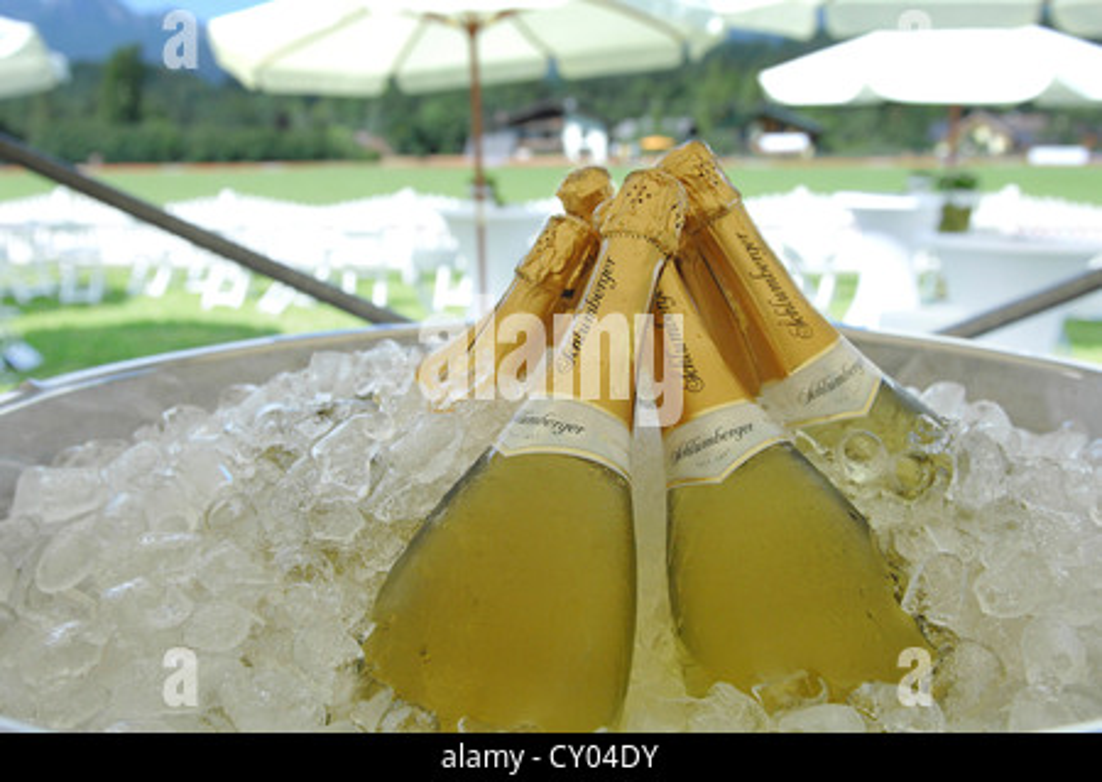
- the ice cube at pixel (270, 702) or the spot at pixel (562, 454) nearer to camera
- The ice cube at pixel (270, 702)
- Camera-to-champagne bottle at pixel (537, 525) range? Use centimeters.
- 52.2 centimetres
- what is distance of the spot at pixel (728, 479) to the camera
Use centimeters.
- 54.7 centimetres
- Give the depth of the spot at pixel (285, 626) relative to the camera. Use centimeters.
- 50.3 centimetres
